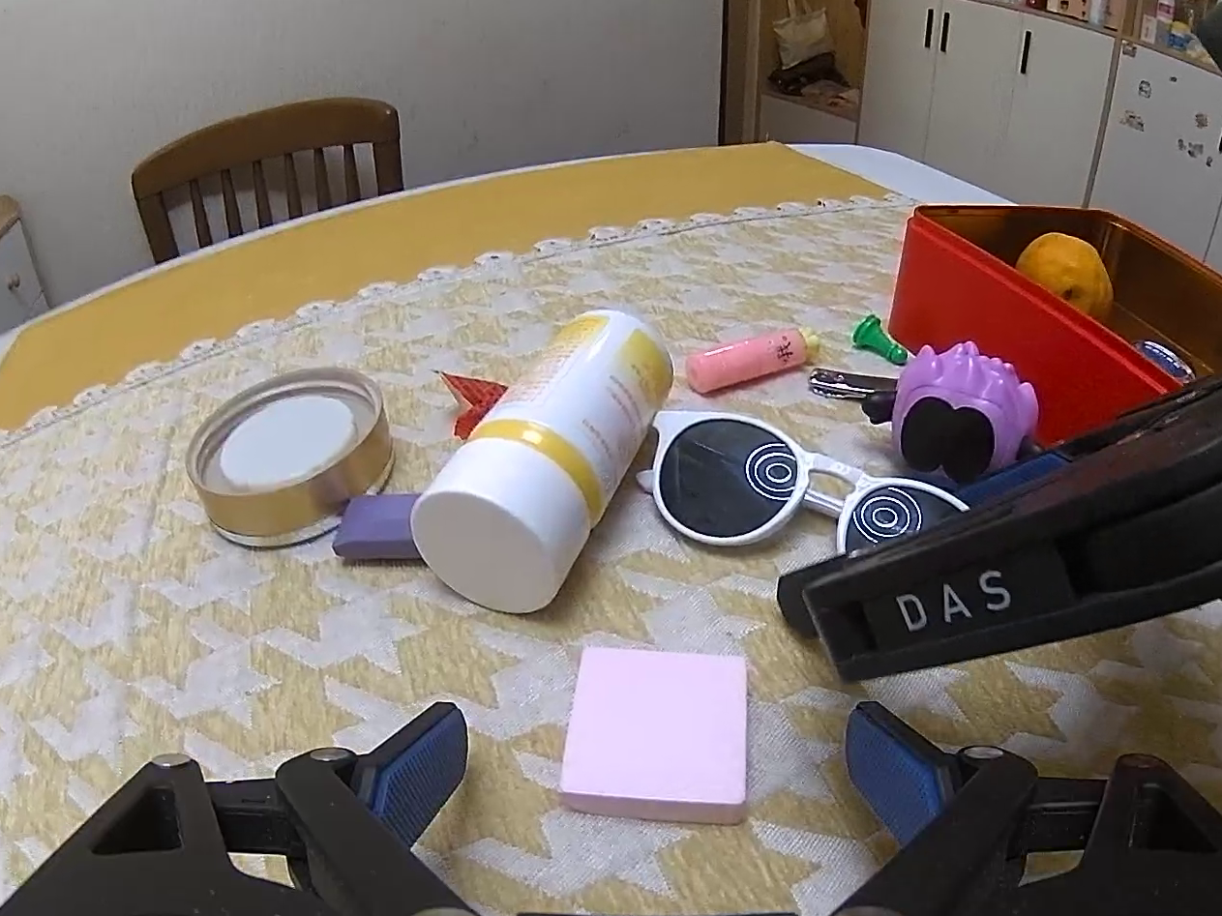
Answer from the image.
If you packed items into a bag while scanning the picture left to right, would the orange at (1064, 264) go in after the pink tube?
A) no
B) yes
B
An arm moving in from the image's right side grabs the first object it reaches horizontally. Which is it, the pink block at (656, 726) or the purple toy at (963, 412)?
A) the pink block
B) the purple toy
B
In the camera image, which one lacks the other on its left side: the pink block at (656, 726) or the purple toy?
A) the pink block
B) the purple toy
A
Turning the camera which way, right or left, would fail to move the orange at (1064, 264) toward the centre of the frame?
A) right
B) left
B
In a depth map where nearer surfaces are rendered brighter, which of the orange at (1064, 264) or the pink block at (656, 726) would appear darker?
A) the pink block
B) the orange
B
